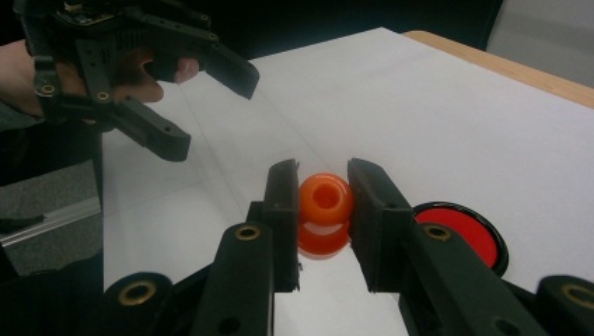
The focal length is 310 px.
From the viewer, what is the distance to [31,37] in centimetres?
15.1

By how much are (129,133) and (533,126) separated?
372 mm

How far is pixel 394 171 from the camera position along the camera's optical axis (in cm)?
28.1

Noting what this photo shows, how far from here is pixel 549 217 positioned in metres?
0.230

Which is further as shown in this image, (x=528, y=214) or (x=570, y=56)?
(x=570, y=56)

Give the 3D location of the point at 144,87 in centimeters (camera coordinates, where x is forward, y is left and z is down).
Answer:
(23.4, 11.7, -6.2)

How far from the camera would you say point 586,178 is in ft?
0.846

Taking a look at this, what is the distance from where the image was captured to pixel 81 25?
0.538 feet

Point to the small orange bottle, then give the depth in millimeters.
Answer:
(322, 213), 90 millimeters

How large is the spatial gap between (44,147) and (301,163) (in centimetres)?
131.6

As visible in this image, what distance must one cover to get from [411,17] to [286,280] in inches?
44.33

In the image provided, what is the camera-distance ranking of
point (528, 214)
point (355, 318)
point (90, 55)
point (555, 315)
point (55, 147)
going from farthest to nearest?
point (55, 147) > point (528, 214) > point (355, 318) > point (90, 55) > point (555, 315)

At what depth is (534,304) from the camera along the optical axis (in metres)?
0.057

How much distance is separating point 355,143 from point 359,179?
238 mm

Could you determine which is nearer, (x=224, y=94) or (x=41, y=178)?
(x=224, y=94)

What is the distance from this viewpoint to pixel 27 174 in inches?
47.35

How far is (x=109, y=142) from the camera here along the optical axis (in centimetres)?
34.2

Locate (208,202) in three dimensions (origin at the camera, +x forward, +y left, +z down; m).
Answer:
(0.266, 0.077, 0.030)
